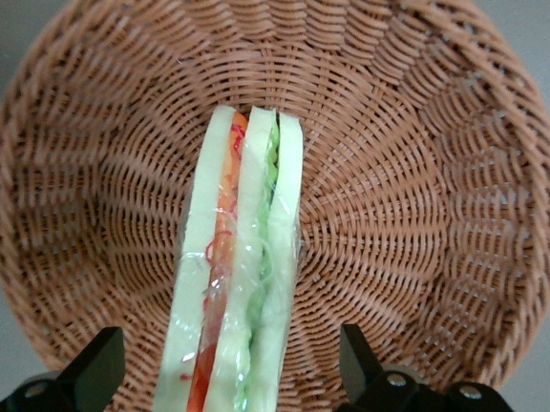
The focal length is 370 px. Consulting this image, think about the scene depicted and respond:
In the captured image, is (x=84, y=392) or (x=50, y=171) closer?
(x=84, y=392)

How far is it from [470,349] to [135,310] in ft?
0.682

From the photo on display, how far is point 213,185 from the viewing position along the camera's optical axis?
15.7 centimetres

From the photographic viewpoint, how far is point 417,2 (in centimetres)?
15.3

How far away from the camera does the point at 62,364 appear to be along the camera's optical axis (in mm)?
218

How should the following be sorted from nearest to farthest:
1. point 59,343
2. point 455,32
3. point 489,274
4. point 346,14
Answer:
point 455,32 < point 346,14 < point 489,274 < point 59,343

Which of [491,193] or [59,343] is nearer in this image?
[491,193]

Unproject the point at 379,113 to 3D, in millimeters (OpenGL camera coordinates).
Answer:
(59, 52, -207)

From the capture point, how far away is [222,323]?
13.9 cm

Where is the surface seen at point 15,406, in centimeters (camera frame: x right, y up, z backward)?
(-6.8, -5.2, -9.7)

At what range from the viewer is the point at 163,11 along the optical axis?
7.00 inches

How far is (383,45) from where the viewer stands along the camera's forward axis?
18.1 centimetres

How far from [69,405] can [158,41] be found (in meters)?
0.167

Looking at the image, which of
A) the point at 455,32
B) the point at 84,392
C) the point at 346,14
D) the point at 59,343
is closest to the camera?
the point at 84,392

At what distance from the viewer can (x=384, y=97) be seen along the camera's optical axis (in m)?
0.204

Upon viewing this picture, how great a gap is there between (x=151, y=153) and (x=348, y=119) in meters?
0.116

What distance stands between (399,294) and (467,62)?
5.41 inches

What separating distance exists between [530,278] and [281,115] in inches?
5.73

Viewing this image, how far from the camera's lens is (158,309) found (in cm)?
24.5

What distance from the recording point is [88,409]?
0.118 metres

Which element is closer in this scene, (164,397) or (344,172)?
(164,397)

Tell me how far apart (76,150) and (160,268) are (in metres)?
0.086

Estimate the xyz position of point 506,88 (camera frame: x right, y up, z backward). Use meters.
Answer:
(0.100, 0.051, -0.157)
